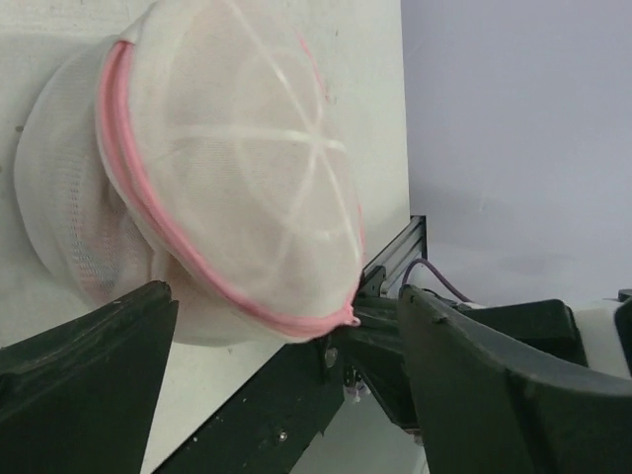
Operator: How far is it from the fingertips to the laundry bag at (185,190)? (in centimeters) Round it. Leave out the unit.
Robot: 5
